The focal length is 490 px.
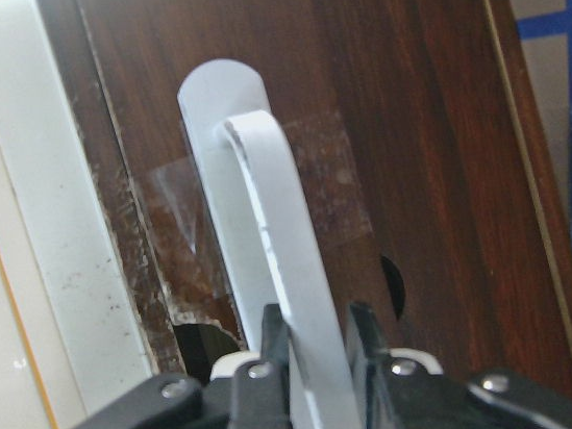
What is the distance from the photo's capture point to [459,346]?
22.7 cm

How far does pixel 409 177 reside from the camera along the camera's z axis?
22.0 cm

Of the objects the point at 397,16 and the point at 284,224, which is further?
the point at 397,16

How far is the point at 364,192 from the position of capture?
21.4 centimetres

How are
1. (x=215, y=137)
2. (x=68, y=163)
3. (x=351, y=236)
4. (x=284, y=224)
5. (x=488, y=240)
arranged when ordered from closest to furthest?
1. (x=284, y=224)
2. (x=215, y=137)
3. (x=68, y=163)
4. (x=351, y=236)
5. (x=488, y=240)

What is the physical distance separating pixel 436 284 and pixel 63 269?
0.519 ft

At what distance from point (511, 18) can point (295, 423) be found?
8.11 inches

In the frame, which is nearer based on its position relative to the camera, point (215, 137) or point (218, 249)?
point (215, 137)

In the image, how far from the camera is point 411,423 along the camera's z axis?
8.4 centimetres

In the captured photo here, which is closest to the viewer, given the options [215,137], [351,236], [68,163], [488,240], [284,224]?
[284,224]

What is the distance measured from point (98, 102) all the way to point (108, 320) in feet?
0.275

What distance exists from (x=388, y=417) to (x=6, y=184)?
0.157 metres

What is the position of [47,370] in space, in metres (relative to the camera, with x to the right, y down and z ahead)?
(-0.090, 0.059, 0.185)

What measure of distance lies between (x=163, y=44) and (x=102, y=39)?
0.073 feet

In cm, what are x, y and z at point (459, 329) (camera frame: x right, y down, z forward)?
(8.0, 5.3, 22.7)

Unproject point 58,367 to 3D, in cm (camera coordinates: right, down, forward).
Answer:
(-8.6, 5.8, 18.6)

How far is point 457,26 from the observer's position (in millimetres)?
225

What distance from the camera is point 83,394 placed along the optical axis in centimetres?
18.8

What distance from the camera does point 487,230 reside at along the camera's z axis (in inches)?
9.04

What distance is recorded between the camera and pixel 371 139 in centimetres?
21.5

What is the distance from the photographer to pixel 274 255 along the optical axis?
0.138 meters

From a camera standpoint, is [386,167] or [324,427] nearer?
[324,427]

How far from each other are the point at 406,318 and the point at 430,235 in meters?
0.039
